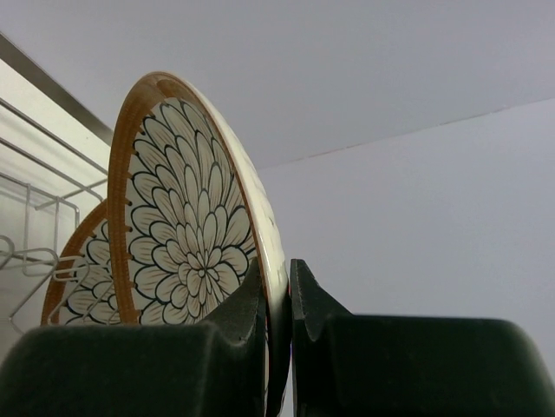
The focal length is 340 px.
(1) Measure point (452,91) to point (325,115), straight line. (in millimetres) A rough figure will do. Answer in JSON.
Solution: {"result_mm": 201}
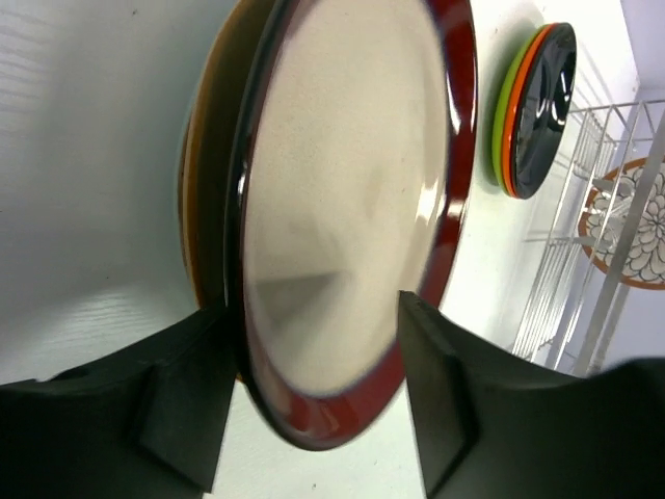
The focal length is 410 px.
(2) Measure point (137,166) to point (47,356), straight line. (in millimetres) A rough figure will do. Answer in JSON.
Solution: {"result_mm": 72}
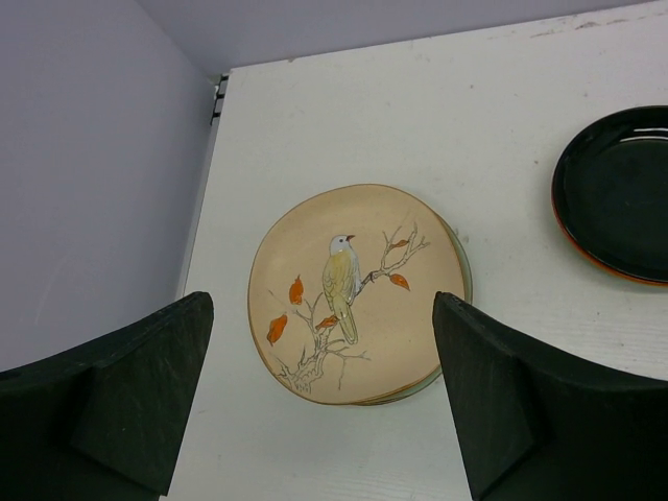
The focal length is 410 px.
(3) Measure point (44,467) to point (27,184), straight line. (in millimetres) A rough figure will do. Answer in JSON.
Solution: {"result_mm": 363}
